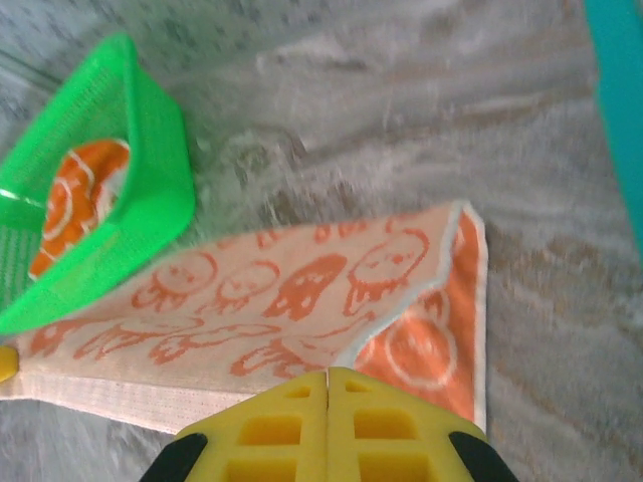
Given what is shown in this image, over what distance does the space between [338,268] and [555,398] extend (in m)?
0.143

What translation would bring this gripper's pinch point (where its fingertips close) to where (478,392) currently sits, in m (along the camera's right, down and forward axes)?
(0.086, 0.049, 0.125)

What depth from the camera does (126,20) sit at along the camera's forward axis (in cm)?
48.1

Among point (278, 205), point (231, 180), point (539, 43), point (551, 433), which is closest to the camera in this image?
point (551, 433)

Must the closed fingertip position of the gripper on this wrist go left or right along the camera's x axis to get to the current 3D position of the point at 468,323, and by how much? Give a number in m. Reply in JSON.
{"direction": "right", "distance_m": 0.082}

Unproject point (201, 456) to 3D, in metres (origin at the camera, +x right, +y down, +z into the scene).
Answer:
(-0.018, 0.032, 0.058)

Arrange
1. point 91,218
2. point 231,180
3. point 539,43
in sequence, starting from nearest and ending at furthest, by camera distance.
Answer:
point 539,43
point 231,180
point 91,218

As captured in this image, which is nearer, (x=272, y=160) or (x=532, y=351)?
(x=532, y=351)

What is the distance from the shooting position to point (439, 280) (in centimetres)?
19.8

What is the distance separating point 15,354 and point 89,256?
15.3 cm

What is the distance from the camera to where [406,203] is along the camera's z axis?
283 mm

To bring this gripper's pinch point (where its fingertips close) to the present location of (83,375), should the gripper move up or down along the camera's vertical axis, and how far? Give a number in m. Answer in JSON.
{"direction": "down", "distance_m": 0.027}

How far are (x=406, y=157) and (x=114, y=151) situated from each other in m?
0.399

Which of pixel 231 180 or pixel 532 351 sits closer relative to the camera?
pixel 532 351

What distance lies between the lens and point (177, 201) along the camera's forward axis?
392mm

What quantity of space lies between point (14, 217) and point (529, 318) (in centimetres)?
67.0

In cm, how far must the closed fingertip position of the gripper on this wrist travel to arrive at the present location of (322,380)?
1.1

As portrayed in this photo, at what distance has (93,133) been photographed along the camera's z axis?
0.523 m

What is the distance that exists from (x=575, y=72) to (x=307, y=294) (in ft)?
0.716

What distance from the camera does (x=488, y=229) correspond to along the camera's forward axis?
0.806ft

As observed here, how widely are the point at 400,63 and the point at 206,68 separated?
28.4 centimetres

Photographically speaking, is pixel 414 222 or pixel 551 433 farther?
pixel 414 222

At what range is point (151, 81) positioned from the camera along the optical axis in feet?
1.397

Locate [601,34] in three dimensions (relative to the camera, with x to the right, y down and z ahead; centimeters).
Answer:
(9.8, -7.3, 13.7)

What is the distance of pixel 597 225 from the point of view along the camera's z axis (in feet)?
0.698

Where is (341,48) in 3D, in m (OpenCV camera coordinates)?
(0.017, -0.181, 0.365)

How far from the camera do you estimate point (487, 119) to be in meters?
0.265
